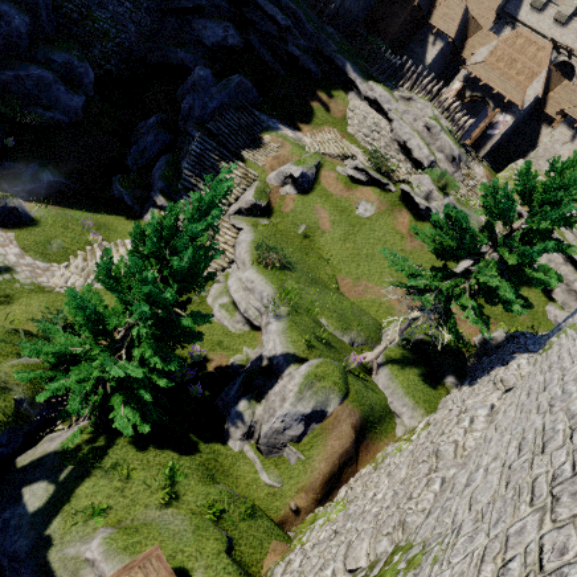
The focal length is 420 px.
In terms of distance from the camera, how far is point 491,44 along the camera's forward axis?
35.1 metres

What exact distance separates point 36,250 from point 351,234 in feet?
49.4

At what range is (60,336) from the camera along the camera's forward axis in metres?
11.4

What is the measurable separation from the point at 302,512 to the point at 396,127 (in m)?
27.1

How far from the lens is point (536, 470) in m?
5.05

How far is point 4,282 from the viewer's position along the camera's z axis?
15.5m

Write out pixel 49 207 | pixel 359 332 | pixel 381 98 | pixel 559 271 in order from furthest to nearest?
pixel 381 98 > pixel 559 271 > pixel 49 207 > pixel 359 332

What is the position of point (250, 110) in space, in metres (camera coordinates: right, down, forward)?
(-2.41, -11.54, 28.16)

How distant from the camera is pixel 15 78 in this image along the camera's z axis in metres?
21.9

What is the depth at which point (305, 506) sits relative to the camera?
11.4 m

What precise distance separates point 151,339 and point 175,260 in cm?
252

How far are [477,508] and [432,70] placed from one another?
4161cm

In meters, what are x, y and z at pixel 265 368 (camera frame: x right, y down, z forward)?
(-0.73, 2.61, 13.64)

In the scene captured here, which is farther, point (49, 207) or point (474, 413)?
point (49, 207)

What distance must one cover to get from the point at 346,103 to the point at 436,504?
3094 cm

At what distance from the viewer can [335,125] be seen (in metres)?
32.2

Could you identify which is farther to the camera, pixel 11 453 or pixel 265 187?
pixel 265 187

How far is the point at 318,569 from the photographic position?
26.8 ft

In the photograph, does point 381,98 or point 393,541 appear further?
point 381,98

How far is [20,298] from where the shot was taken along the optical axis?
50.3 feet

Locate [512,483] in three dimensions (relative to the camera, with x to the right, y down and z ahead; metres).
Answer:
(2.90, 2.52, 5.29)

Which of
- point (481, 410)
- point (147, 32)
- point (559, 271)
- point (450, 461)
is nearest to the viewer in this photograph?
point (450, 461)

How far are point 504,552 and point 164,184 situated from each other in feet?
71.6
